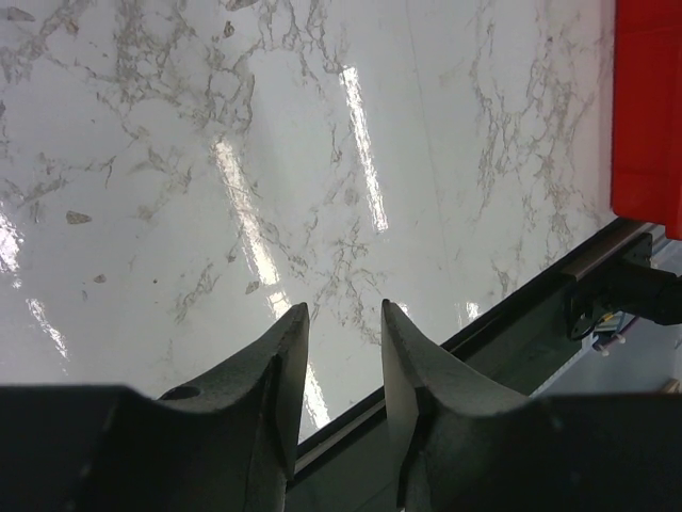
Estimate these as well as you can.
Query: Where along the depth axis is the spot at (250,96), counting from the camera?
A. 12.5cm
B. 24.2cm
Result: B.
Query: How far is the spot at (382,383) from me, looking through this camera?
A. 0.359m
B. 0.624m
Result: A.
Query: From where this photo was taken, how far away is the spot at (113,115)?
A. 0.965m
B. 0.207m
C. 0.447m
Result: B.
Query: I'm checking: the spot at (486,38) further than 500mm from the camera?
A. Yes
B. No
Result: B.
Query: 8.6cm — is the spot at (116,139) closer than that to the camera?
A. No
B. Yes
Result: A.
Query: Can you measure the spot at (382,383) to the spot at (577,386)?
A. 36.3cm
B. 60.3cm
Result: A.
